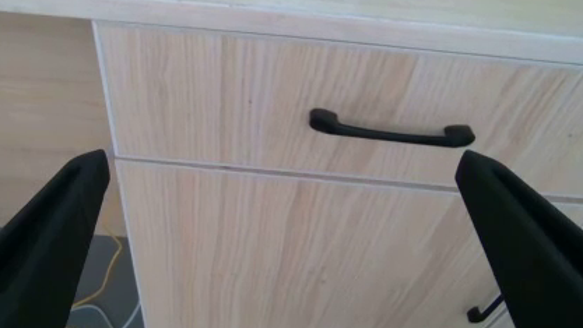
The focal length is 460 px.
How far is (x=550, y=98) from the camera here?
0.321 metres

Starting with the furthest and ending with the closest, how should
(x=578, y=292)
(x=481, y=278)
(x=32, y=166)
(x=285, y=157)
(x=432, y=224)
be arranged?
(x=32, y=166)
(x=481, y=278)
(x=432, y=224)
(x=285, y=157)
(x=578, y=292)

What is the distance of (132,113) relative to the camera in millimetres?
323

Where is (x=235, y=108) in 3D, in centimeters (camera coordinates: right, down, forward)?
(-3.9, -3.8, 32.0)

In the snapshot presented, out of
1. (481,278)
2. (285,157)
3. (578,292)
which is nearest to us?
(578,292)

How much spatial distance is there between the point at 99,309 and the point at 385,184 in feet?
3.339

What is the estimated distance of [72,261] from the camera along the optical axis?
101 mm

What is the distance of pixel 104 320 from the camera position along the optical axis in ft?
3.695

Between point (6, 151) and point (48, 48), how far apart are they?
0.349 metres

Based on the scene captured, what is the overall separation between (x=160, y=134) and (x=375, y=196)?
0.180 m

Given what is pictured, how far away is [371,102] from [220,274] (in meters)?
0.258

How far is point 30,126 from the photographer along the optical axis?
1015 millimetres

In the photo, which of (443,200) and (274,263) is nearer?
(443,200)

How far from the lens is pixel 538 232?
0.103 m

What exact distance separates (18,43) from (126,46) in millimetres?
744

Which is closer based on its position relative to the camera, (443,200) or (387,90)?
(387,90)

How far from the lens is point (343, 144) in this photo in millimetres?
346

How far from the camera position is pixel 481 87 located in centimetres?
31.2

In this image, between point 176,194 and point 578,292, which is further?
point 176,194

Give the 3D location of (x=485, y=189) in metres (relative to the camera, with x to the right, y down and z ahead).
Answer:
(0.049, 0.007, 0.123)

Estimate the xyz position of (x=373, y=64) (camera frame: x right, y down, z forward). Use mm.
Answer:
(51, -61, 298)

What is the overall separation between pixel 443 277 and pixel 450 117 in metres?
0.213

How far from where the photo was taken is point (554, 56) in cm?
30.4
